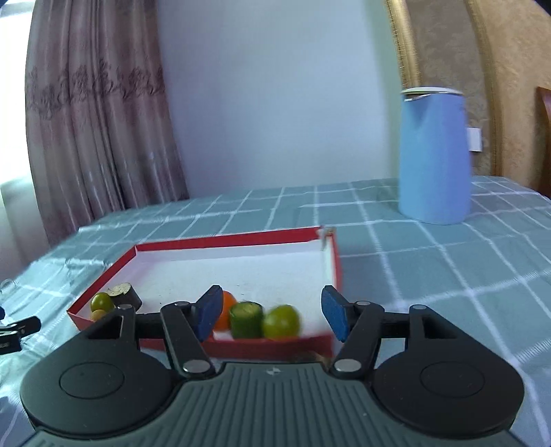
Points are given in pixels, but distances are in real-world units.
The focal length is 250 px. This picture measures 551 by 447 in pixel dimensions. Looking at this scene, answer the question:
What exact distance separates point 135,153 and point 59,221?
1.720 ft

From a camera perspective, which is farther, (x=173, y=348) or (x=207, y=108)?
(x=207, y=108)

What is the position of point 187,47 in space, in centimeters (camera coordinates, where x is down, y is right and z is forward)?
(-99.4, -46.6, 109.9)

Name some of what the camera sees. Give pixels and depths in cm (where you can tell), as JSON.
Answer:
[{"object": "short green cucumber-like cylinder", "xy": [245, 319], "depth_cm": 21.6}, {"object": "round orange tangerine", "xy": [226, 314]}, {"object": "small green round fruit", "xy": [280, 322], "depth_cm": 20.7}, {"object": "tall light-blue plastic kettle", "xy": [434, 155], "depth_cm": 34.5}, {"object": "small yellow fruit", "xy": [99, 314]}, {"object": "dark eggplant slice", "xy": [125, 294], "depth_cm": 26.9}]

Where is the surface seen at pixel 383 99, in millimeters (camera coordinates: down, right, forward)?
(-525, 449, 875)

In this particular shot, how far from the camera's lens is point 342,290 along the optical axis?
273 millimetres

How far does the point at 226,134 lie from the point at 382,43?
2.839 feet

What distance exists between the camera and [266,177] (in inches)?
49.14

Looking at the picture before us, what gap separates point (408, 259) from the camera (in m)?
0.301

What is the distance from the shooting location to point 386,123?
91.3 cm

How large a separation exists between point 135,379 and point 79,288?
1.415 feet

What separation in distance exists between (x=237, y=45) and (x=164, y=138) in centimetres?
67.1

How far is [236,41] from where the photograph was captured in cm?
100.4

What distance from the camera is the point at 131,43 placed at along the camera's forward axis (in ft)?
3.229

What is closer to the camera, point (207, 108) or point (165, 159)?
point (207, 108)

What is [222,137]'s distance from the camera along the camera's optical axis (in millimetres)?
1251

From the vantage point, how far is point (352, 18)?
0.767 metres

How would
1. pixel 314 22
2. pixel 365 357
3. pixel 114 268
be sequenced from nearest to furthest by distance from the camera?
pixel 365 357, pixel 114 268, pixel 314 22
